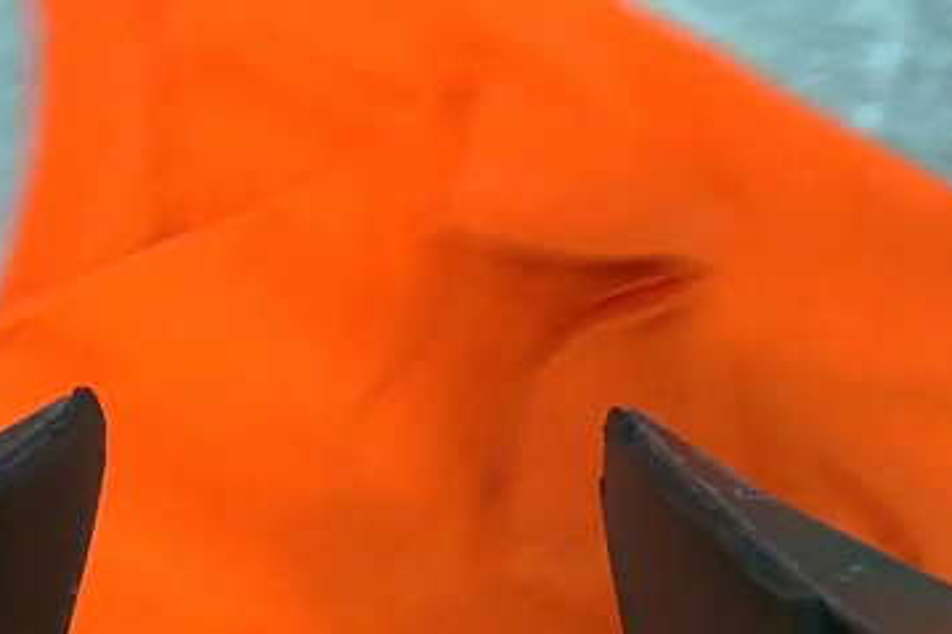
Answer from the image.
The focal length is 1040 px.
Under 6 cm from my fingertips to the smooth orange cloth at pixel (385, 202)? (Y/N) N
